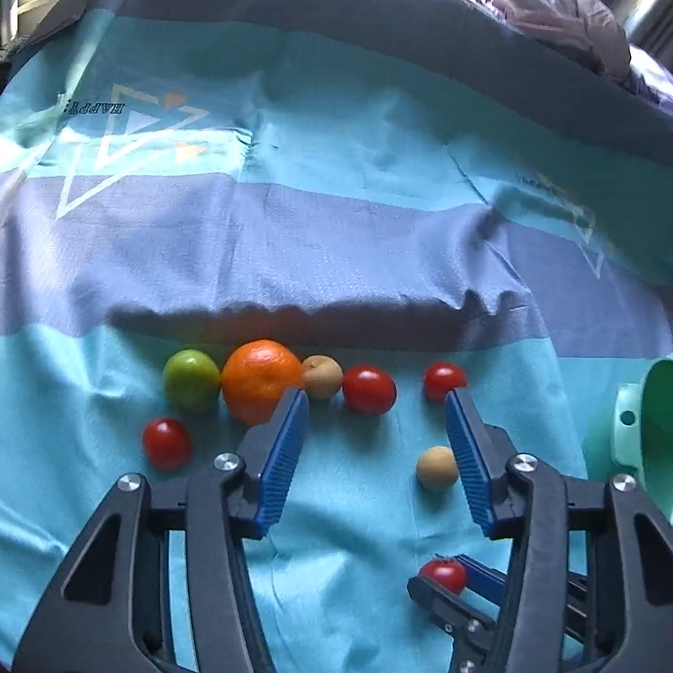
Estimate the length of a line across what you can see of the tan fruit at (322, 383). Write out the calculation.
Actual size ≈ 2.6 cm
Endpoints: (322, 355), (322, 400)
Size in the image = 400 - 355 = 45 px
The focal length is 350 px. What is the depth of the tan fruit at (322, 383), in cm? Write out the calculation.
Distance from the camera = focal length · actual size / size in the image = 350 · 2.6 / 45 = 20.2 cm
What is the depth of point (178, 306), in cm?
16.6
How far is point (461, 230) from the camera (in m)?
0.28
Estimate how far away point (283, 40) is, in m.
0.31
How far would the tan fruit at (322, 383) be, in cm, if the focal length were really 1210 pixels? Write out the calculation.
Distance from the camera = focal length · actual size / size in the image = 1210 · 2.6 / 45 = 69.9 cm
